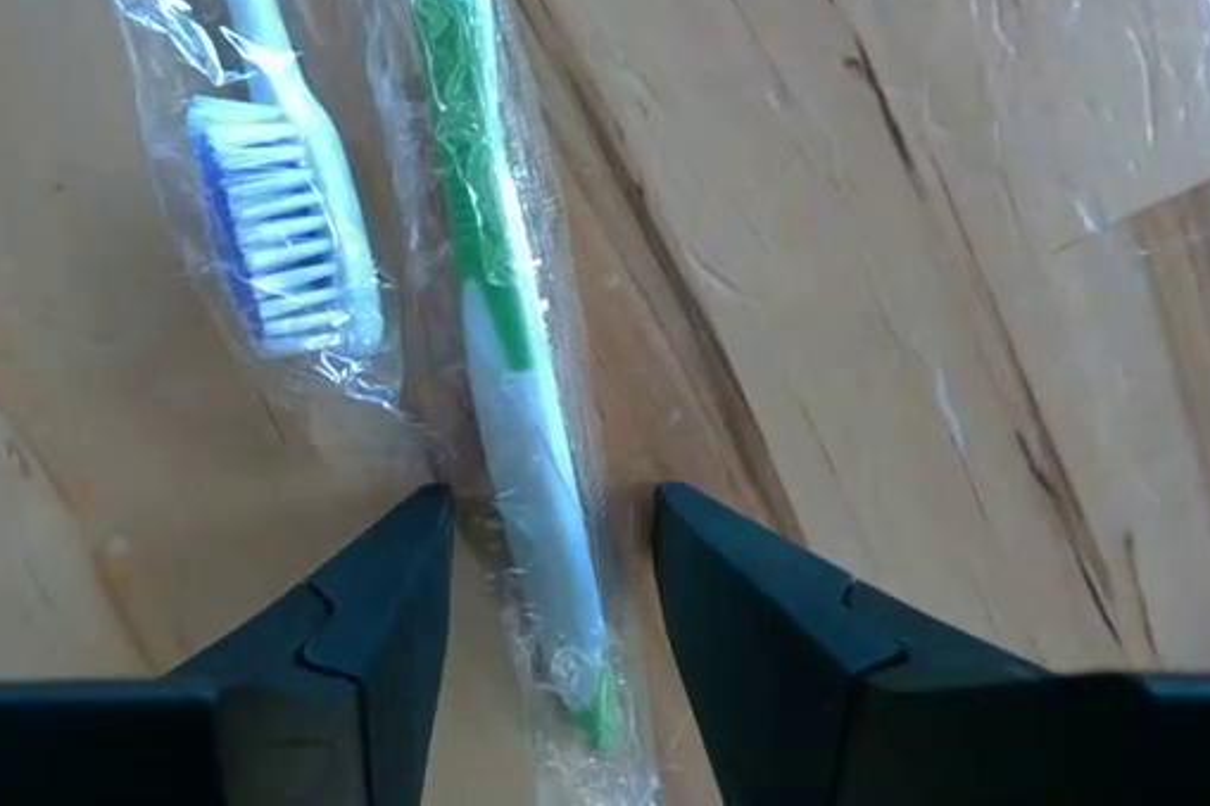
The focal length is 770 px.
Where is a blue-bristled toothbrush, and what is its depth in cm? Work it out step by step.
Position in the image: (276, 179)
Endpoints: (201, 174), (340, 141)
Span in the image = sqrt((340 - 201)**2 + (174 - 141)**2) = 143 px
Real span ~ 1.5 cm
Distance = focal length * real span / span in the image = 770 * 1.5 / 143 = 8.1 cm
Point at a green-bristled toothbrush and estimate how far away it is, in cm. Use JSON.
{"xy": [509, 357], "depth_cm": 8.5}
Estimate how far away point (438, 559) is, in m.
0.09
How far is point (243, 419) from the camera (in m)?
0.09
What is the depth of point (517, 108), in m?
0.08
